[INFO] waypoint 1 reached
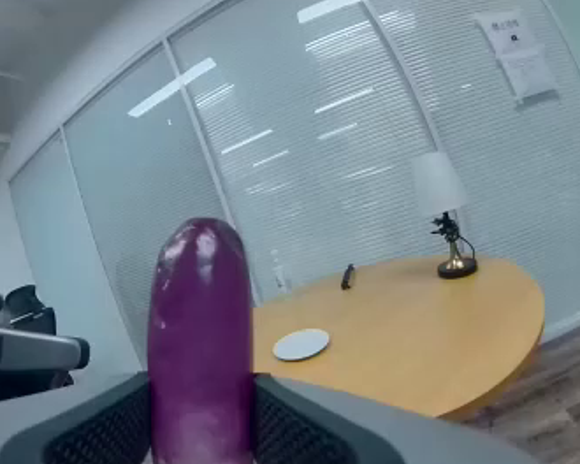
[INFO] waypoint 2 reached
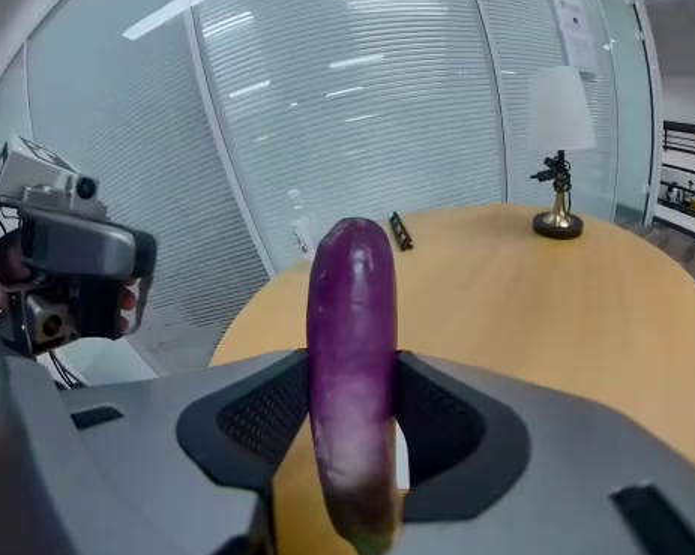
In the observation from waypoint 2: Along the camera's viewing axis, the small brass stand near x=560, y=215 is 41.3 centimetres out.
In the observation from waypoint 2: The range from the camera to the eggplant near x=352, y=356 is 9.8 centimetres.
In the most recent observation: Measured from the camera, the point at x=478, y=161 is 76.7 centimetres away.
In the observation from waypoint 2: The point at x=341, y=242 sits 10.7 centimetres from the camera.
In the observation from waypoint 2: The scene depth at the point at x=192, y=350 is 113.9 centimetres.
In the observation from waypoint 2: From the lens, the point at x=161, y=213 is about 76.4 centimetres away.
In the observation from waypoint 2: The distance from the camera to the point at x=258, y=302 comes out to 56.5 centimetres.
